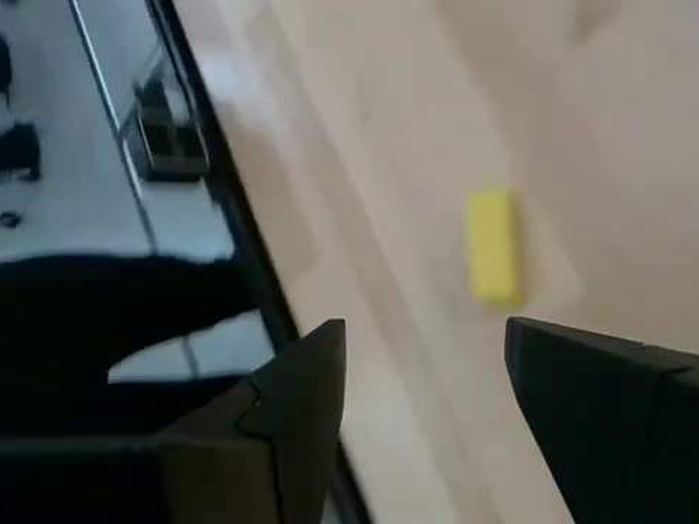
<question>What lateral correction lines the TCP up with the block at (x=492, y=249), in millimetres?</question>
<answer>38 mm right</answer>
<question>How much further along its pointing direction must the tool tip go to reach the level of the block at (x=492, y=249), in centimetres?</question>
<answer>11.0 cm</answer>
